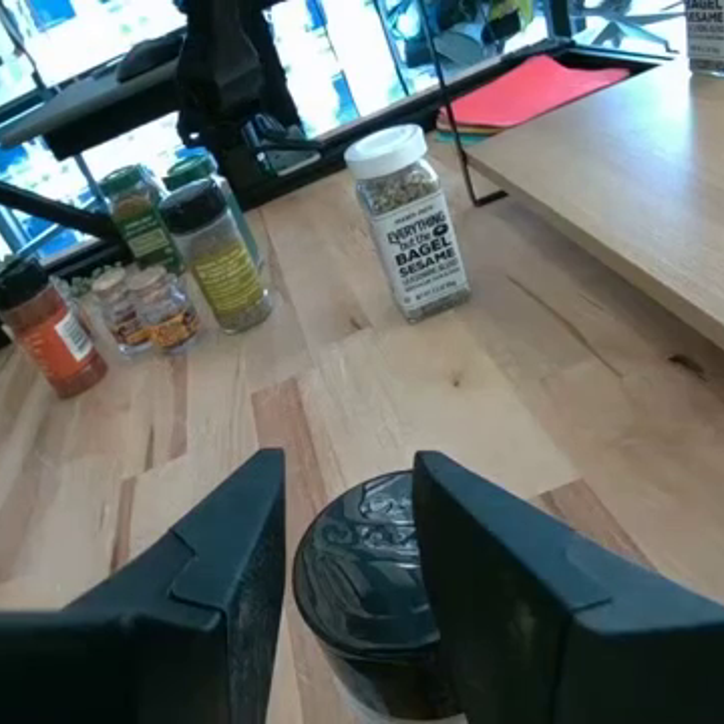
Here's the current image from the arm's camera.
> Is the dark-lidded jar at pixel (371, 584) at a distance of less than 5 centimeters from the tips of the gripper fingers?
yes
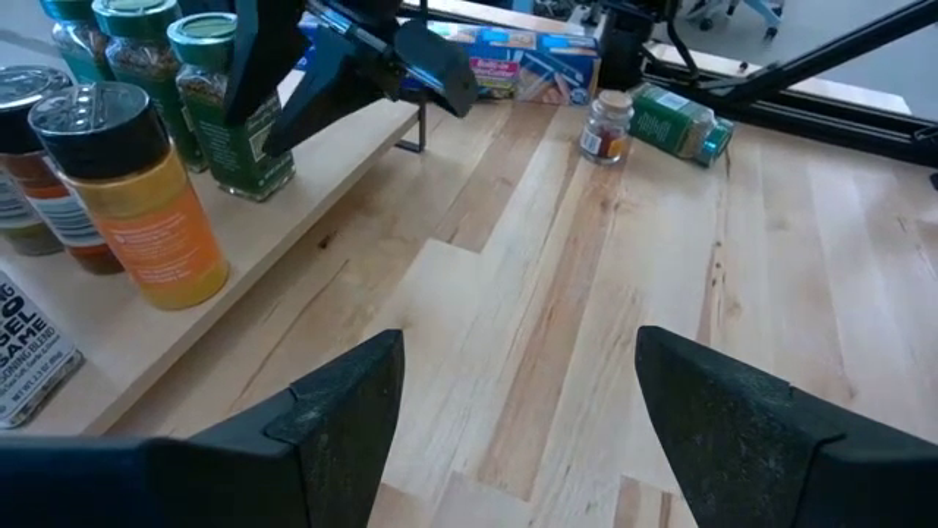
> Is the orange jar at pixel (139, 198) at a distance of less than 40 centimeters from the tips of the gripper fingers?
yes
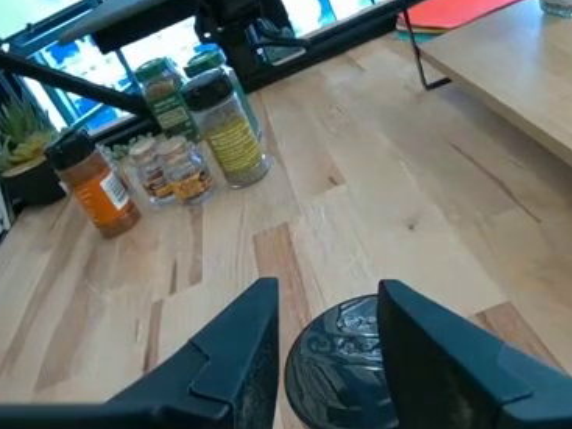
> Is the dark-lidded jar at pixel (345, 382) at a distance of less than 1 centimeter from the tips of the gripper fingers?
no
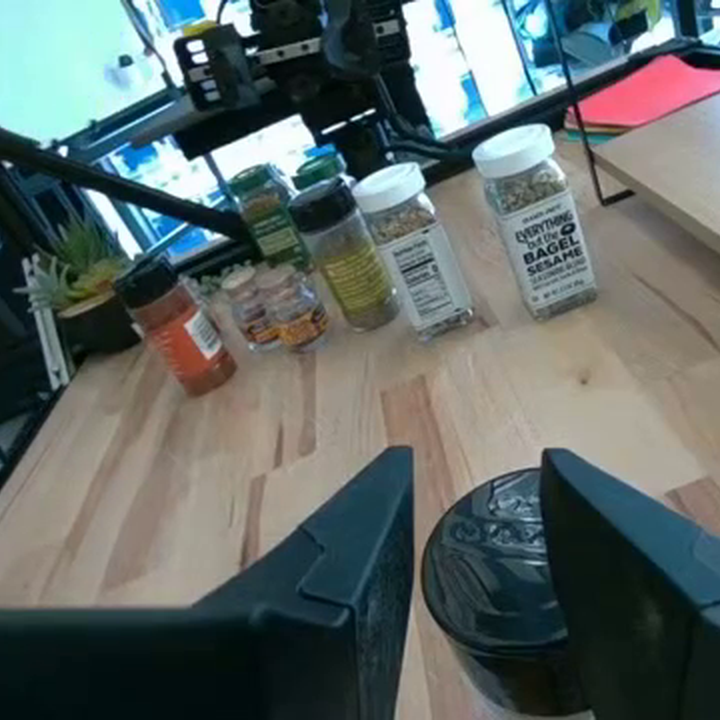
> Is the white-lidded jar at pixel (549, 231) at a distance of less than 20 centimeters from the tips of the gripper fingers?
no
